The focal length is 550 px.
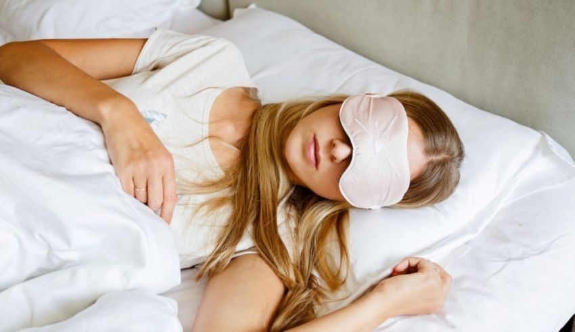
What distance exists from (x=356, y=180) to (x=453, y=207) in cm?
26

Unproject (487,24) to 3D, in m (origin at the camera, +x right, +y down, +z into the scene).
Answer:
(0.46, -0.33, 1.27)

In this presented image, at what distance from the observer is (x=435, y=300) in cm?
102

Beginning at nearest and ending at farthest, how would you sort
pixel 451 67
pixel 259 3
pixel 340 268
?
pixel 340 268 < pixel 451 67 < pixel 259 3

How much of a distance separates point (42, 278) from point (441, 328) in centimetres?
68

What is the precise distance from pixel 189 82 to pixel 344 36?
1.89 feet

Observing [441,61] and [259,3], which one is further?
[259,3]

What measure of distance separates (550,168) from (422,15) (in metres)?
0.48

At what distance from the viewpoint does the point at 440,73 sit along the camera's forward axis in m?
1.42

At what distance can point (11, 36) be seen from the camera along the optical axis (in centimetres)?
166

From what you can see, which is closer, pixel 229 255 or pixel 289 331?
pixel 289 331

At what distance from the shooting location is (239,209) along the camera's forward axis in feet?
3.88

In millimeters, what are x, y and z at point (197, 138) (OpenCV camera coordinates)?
(-199, -60, 1219)

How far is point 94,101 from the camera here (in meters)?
1.03

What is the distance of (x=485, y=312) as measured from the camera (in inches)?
39.6

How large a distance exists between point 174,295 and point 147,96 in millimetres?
426

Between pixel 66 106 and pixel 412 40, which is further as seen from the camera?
pixel 412 40

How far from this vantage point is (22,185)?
2.84 feet

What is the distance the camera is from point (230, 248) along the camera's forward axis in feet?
3.70

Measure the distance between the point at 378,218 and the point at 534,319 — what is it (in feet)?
1.14

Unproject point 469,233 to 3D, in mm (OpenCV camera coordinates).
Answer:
(384, 142, 1158)

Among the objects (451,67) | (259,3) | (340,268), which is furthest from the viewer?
(259,3)

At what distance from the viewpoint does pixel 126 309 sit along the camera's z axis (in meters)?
0.78
